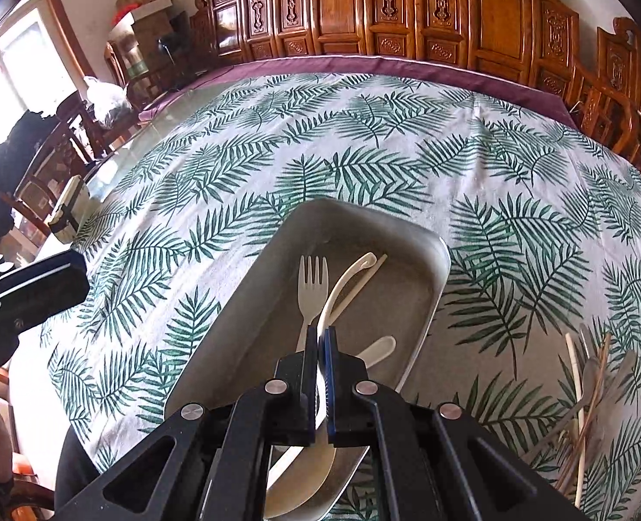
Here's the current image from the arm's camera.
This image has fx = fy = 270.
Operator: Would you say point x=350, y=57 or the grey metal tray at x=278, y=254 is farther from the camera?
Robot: point x=350, y=57
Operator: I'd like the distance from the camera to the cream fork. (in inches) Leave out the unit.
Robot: 8.4
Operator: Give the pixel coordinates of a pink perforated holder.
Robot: pink perforated holder not visible
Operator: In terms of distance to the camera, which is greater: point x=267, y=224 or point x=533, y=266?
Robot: point x=267, y=224
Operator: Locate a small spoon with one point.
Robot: x=380, y=349
